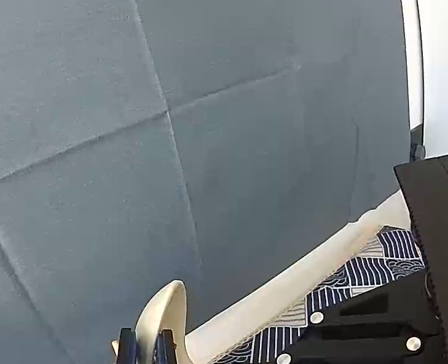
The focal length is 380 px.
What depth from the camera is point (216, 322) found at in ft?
1.720

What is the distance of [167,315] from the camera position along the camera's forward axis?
13.2cm

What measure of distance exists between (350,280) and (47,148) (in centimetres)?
47.9

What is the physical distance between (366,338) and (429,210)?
90mm

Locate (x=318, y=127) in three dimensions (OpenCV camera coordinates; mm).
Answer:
(143, -83, 554)

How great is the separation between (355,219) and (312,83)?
306mm

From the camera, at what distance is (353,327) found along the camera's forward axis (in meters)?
0.164

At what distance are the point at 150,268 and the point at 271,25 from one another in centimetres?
33.3

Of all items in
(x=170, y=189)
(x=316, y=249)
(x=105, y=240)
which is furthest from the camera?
(x=316, y=249)

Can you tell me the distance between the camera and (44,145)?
31.0 centimetres

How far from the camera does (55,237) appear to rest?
0.335 meters

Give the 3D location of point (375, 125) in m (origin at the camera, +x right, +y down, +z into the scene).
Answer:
(0.285, -0.112, 0.666)

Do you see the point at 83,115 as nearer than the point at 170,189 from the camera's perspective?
Yes

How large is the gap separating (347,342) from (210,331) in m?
0.386

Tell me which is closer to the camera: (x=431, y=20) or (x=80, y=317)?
(x=80, y=317)

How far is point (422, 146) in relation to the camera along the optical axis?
827 mm

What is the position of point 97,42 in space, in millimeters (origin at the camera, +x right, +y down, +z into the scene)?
(-109, -133, 321)

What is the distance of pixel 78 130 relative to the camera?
0.329 m

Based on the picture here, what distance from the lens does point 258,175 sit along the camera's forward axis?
19.46 inches

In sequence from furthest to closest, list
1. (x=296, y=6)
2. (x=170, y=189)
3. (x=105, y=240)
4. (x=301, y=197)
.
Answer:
(x=301, y=197) > (x=296, y=6) > (x=170, y=189) > (x=105, y=240)

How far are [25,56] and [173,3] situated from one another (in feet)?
0.523

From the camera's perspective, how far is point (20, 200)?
304mm

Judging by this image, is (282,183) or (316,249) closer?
(282,183)
